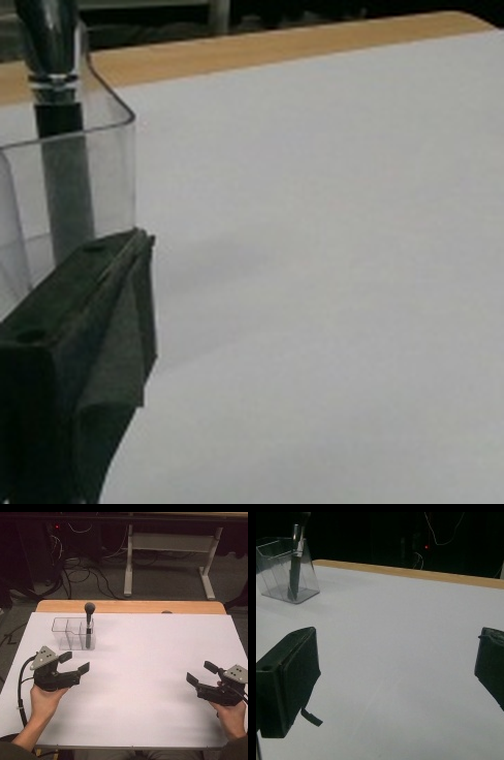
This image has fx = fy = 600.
the brush at <54, 78> or point <458, 325> farther away: point <458, 325>
how much farther point <300, 106> is than point <131, 211>: 18.2 centimetres
depth at point <64, 145>: 19.1 centimetres
viewer distance to point <311, 469>: 20.7 centimetres
point <278, 6> depth estimate: 239.4 centimetres
point <353, 126> depth (from camera): 39.8 centimetres
